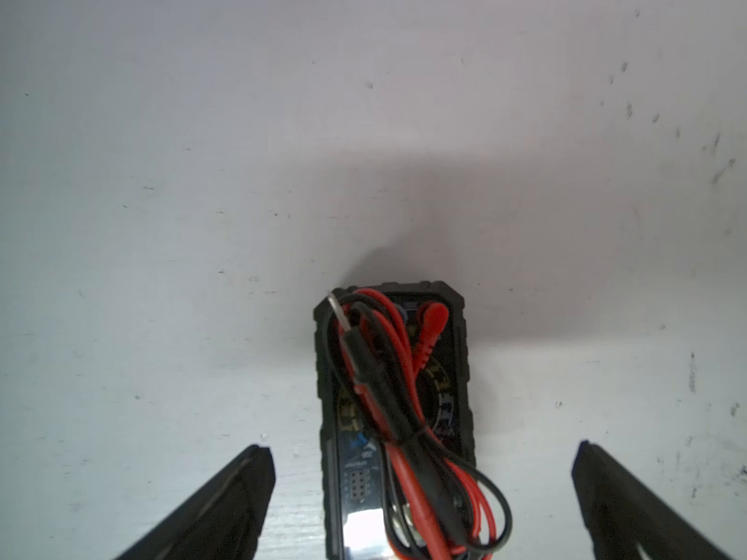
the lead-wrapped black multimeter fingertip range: 53 millimeters
